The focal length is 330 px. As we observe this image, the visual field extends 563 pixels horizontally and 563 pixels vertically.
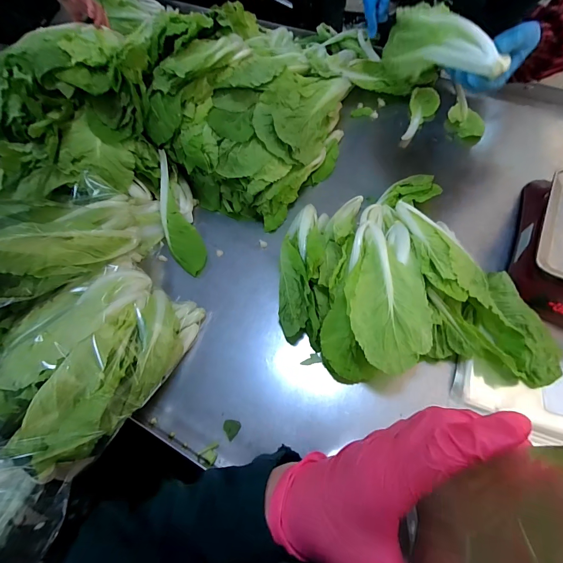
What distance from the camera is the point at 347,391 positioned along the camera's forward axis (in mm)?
545

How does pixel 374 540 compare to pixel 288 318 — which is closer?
pixel 374 540

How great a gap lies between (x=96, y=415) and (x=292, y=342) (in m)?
0.316

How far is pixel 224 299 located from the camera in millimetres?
643

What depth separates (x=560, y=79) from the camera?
2.881 ft

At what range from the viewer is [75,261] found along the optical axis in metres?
0.546

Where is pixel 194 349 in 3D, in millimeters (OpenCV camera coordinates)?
(-159, 124, 598)

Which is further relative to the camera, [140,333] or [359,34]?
[359,34]

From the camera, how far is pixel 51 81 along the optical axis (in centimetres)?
64.7

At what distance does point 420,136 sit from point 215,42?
0.543 meters

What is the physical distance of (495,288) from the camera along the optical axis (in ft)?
1.858

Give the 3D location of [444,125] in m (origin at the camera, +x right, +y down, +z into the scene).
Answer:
(0.421, -0.404, 0.842)

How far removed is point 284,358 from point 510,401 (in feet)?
1.193

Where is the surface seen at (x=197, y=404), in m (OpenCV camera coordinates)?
(-0.144, 0.209, 0.556)

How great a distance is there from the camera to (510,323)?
52.3 centimetres

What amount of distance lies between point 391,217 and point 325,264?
0.634 feet

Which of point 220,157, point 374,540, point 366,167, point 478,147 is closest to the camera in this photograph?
point 374,540

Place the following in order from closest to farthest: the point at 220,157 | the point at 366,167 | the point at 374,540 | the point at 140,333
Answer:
1. the point at 374,540
2. the point at 140,333
3. the point at 220,157
4. the point at 366,167

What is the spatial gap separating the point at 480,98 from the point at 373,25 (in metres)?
0.350

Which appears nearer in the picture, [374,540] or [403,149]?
[374,540]

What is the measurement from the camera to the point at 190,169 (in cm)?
72.5

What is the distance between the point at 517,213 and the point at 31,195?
1.002 metres

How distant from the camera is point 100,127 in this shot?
681mm
